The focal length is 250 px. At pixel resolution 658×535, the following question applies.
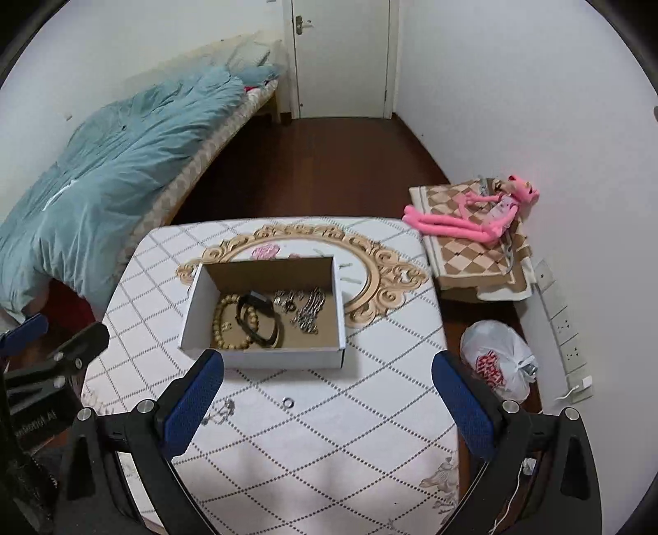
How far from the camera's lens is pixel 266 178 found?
1367 mm

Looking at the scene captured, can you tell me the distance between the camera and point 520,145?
22.72 inches

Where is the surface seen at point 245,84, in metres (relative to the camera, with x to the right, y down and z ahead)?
(-0.536, -1.284, 1.237)

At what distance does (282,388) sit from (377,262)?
230 mm

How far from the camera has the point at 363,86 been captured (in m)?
1.74

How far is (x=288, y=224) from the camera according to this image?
0.44 metres

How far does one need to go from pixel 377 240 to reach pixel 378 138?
168.5 centimetres

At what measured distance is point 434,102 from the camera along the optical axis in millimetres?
1153

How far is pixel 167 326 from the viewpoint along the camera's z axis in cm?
32.4

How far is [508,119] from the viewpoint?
1.949 ft

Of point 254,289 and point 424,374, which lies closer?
point 424,374

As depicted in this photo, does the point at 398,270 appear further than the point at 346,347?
Yes

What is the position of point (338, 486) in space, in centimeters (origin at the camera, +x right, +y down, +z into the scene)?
(1.2, 22.3, 20.7)

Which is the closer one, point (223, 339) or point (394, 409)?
point (394, 409)

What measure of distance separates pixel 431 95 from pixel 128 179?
1605 millimetres

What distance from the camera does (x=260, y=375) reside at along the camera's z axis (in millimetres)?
287

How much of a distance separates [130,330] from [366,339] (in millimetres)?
370

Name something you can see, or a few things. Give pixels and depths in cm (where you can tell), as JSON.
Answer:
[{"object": "dark wooden floor", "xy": [312, 164], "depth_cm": 145.2}, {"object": "brown-and-cream checkered cloth", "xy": [464, 255], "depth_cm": 68.8}, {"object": "lever handle", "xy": [300, 22]}]
